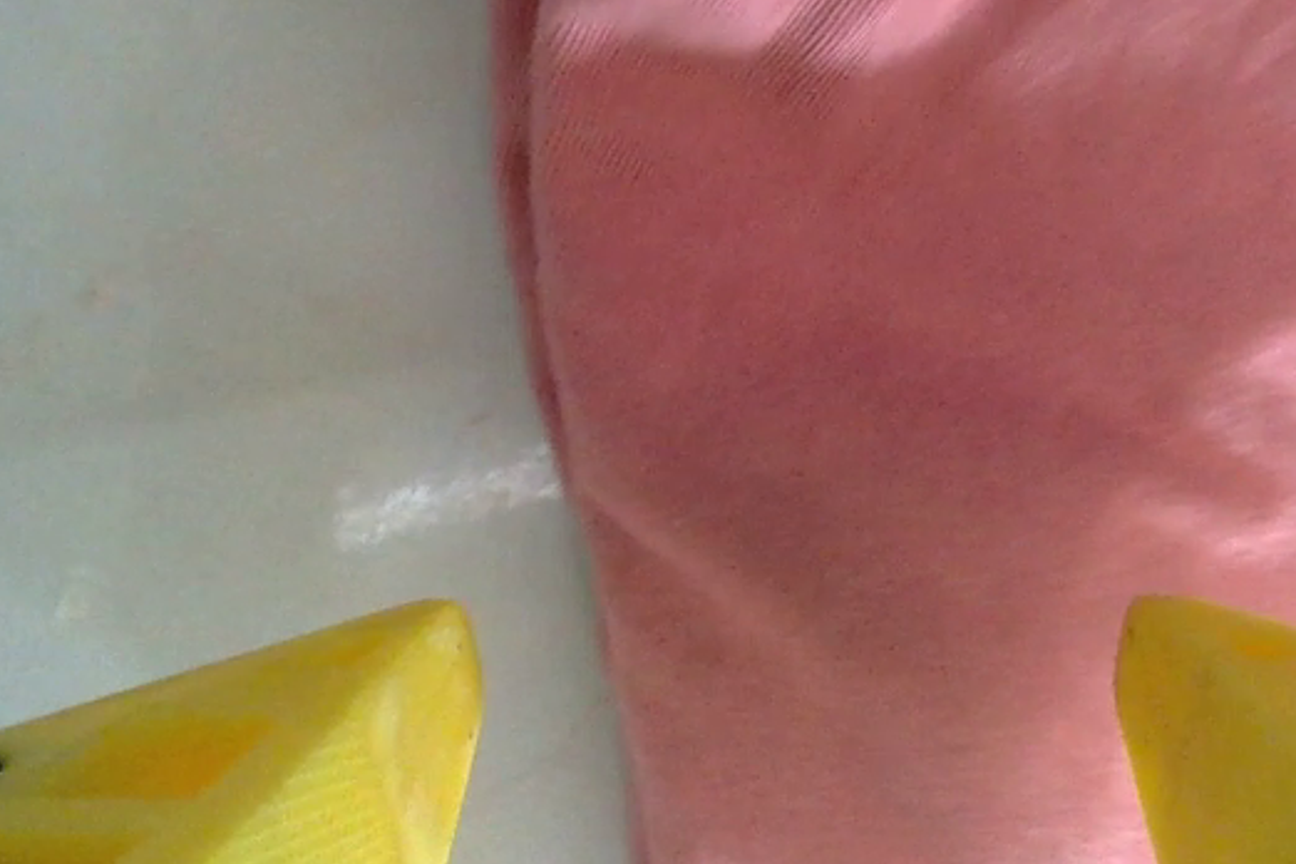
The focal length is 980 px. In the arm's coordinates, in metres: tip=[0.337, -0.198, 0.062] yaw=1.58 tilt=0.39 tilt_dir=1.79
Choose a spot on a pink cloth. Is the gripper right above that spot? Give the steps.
Pink cloth: pixel (1036, 95)
Where the gripper would land: (716, 511)
Error right in the picture: about 0.035 m
Error up in the picture: about 0.048 m
Picture right, in the arm's axes = (cos(yaw), sin(yaw)) = (cos(1.58), sin(1.58)) = (-0.009, 1.000)
Picture up, in the arm's axes = (-sin(yaw), cos(yaw)) = (-1.000, -0.009)
Move = error right * picture right + error up * picture up = 0.035 * (-0.009, 1.000) + 0.048 * (-1.000, -0.009) = (-0.048, 0.035) m
Goal = tip + move = (0.337, -0.198) + (-0.048, 0.035) = (0.289, -0.163) m
Length of the move = sqrt((-0.048)^2 + 0.035^2) = 0.059 m
Lined up (within 0.02 m)? 0.059 >= 0.02, so no
